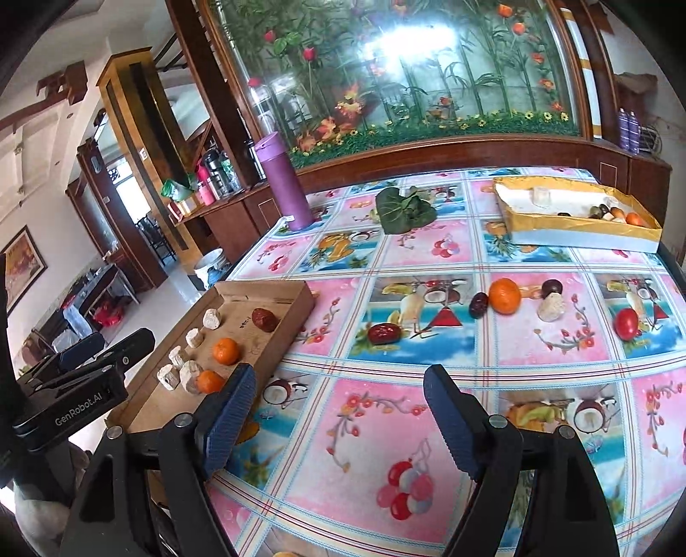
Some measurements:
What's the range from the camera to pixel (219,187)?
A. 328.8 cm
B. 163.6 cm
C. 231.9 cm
B. 163.6 cm
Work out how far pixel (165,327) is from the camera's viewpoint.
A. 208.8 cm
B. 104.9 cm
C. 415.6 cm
A. 208.8 cm
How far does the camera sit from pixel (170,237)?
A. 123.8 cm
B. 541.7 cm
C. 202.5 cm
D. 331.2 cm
C. 202.5 cm
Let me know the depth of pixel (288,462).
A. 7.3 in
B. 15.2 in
A. 7.3 in
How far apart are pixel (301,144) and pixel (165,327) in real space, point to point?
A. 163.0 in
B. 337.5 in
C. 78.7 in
C. 78.7 in
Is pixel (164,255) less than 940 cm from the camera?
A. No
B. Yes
B. Yes
